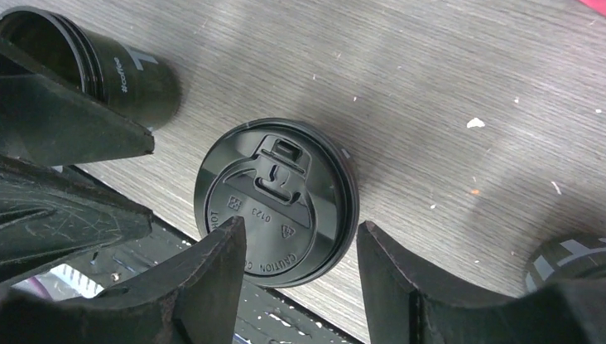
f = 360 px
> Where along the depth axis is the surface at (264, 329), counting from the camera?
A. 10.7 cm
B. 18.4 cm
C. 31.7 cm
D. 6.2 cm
C
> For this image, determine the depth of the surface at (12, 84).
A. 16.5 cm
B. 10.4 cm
A
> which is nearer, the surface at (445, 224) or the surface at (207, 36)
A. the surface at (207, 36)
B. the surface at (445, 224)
B
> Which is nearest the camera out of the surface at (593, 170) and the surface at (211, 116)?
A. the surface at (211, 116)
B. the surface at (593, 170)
B
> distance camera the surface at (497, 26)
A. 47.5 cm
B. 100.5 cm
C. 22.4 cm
C
